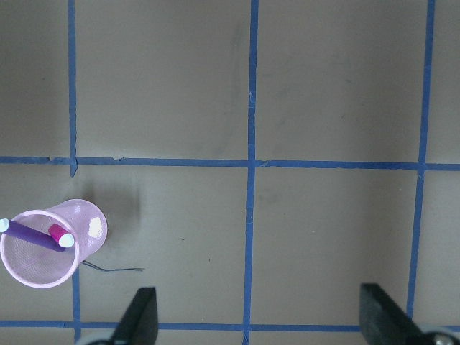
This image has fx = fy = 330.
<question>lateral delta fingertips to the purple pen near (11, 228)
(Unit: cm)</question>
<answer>Left 23.6 cm.</answer>
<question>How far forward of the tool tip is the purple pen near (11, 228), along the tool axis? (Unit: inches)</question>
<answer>~7.0 in.</answer>
